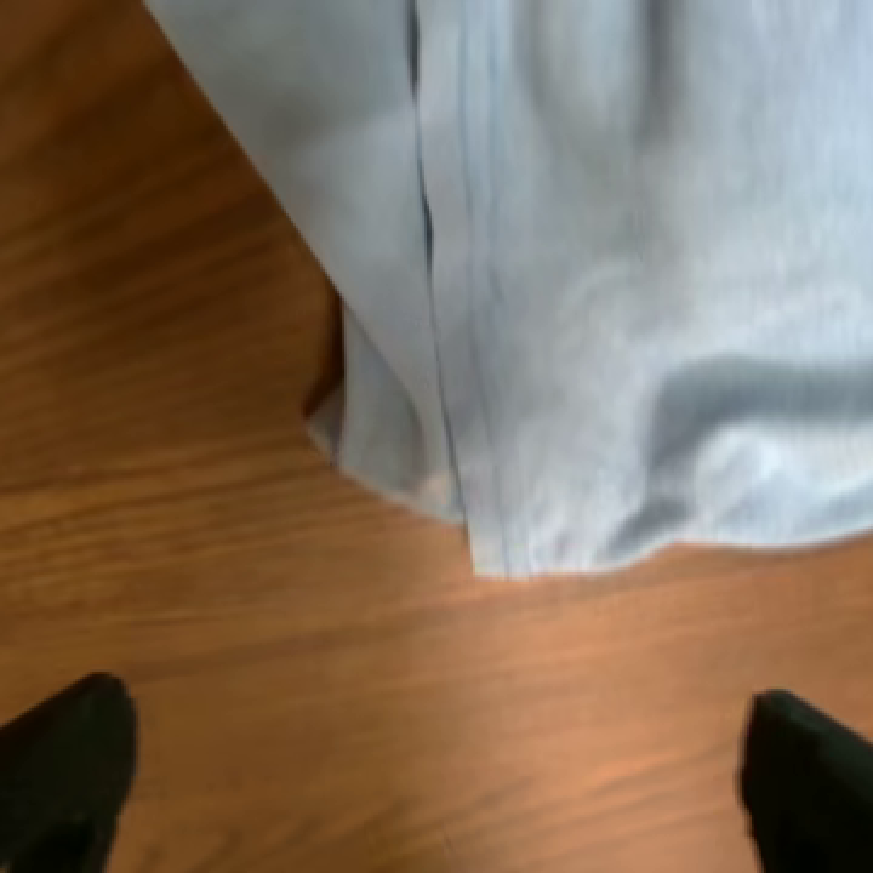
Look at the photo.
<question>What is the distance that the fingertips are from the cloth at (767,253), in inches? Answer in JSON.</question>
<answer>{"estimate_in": 5.5}</answer>
